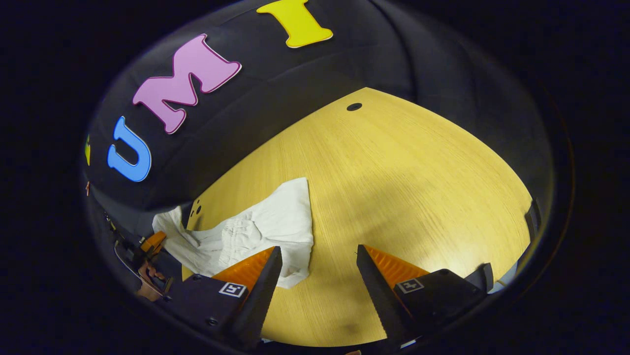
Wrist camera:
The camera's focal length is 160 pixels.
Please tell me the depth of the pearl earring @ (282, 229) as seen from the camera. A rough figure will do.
no pearl earring in view
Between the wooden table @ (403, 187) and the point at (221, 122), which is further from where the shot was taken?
the point at (221, 122)
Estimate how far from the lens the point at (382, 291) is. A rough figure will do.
7 centimeters
